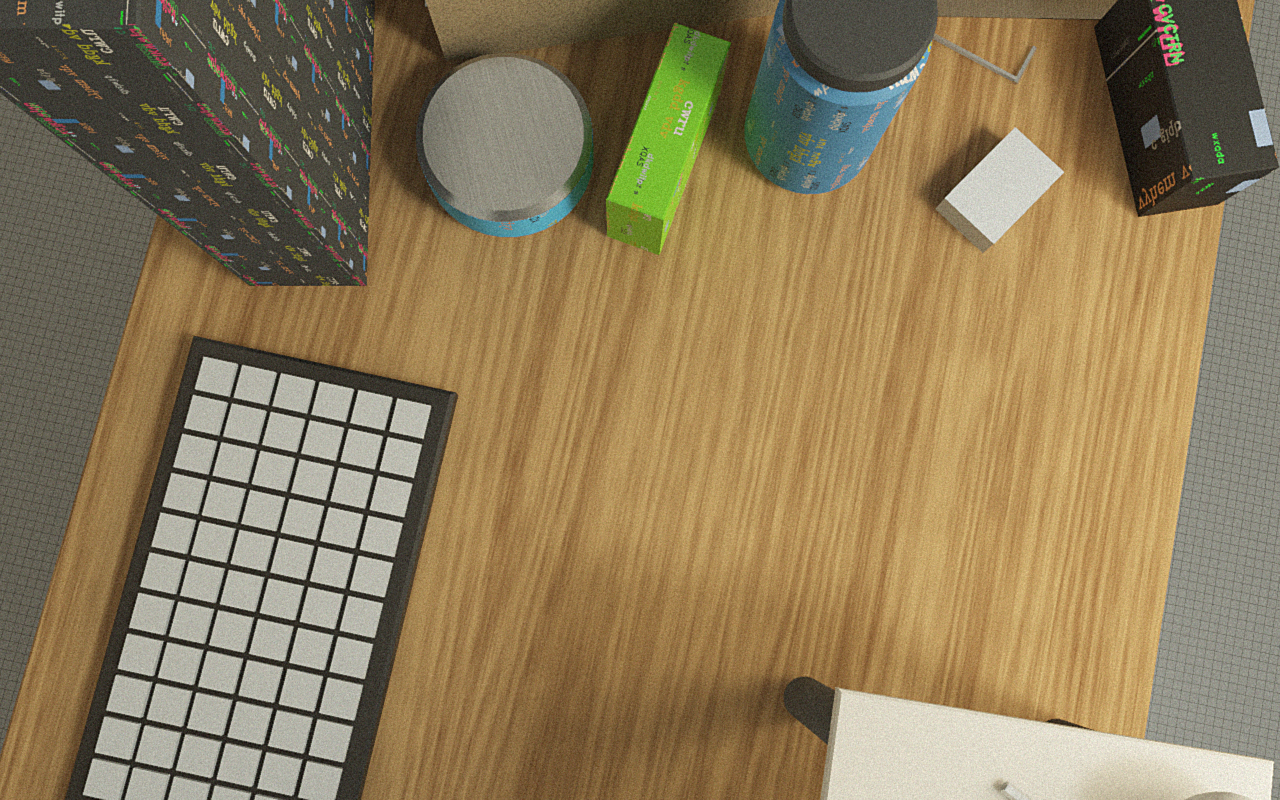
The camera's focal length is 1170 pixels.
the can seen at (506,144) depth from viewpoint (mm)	557
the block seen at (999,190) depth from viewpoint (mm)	576
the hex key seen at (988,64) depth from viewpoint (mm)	601
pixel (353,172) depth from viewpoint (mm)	552
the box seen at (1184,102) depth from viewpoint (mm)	542
